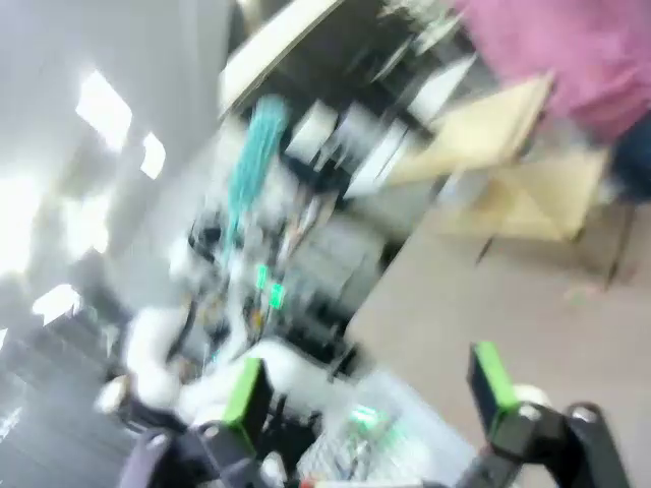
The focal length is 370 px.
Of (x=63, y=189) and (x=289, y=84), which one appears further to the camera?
(x=289, y=84)

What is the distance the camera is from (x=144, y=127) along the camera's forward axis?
2853mm

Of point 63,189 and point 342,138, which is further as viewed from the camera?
point 342,138

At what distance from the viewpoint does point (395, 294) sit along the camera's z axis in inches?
44.64

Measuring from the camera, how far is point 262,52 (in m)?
4.466

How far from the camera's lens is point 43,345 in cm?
299.8

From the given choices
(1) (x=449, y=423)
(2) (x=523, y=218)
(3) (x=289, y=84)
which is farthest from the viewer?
(3) (x=289, y=84)

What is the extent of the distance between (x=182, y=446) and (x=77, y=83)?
2302 millimetres

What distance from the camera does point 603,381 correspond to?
1.415 feet

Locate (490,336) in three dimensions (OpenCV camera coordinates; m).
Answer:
(0.348, 0.181, 0.709)

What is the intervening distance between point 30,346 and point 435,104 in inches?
165.18

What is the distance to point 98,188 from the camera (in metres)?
2.800

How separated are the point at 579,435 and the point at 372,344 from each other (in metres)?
1.019

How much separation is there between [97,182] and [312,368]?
2772 millimetres

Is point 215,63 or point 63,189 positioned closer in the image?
point 63,189

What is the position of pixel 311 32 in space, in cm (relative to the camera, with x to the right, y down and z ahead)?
(-21.3, -314.2, 460.9)

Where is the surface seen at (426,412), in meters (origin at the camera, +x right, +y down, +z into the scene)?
(0.271, 0.438, 0.901)

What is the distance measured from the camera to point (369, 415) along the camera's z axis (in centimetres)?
101.8

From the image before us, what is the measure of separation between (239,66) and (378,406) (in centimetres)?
473.7

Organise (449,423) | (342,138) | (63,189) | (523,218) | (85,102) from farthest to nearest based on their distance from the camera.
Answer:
(342,138)
(63,189)
(85,102)
(449,423)
(523,218)

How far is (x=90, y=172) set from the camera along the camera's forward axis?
2.469 metres

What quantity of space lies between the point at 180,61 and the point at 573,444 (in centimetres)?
323.7

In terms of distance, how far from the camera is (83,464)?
2245 mm
